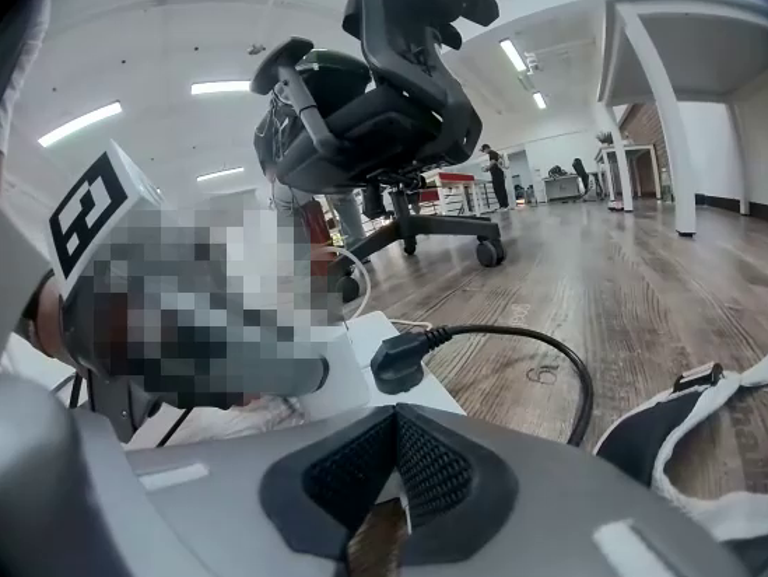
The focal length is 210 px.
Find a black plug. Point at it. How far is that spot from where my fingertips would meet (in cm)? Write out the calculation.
Where the fingertips would meet: at (385, 402), depth ~ 10.7 cm
Black plug: at (395, 364), depth ~ 13.4 cm
Forward = object depth - fingertip depth = 13.4 - 10.7 = 2.7 cm
Right of the fingertips ~ 0.5 cm
Down from the fingertips ~ -1.3 cm
Straight-line distance = sqrt(forward**2 + right**2 + down**2) = sqrt(2.7**2 + 0.5**2 + (-1.3)**2) = 3.0 cm
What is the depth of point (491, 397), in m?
0.142
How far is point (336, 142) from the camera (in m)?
0.406
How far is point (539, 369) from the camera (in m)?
0.150
